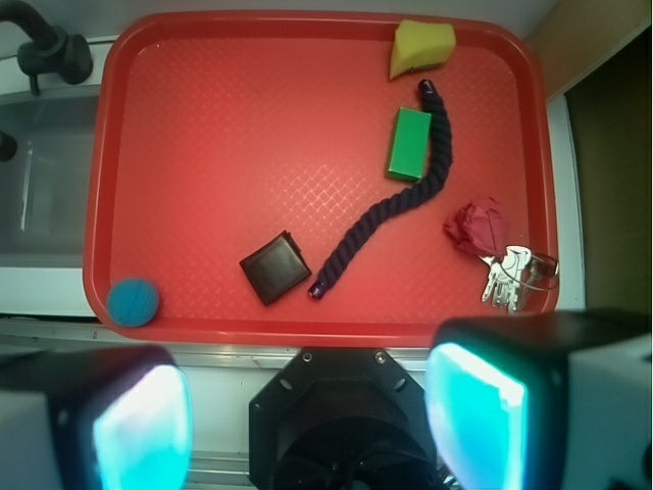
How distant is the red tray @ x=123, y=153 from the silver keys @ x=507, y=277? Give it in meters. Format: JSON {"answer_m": 0.373}
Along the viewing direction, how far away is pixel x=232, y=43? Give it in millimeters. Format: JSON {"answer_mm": 322}
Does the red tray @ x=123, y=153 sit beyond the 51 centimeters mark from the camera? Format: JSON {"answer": false}
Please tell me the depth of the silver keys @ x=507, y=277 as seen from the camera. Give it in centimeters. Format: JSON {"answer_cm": 29.2}
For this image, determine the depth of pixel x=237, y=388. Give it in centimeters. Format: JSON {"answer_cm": 30.1}
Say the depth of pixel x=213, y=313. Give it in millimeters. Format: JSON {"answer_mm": 301}
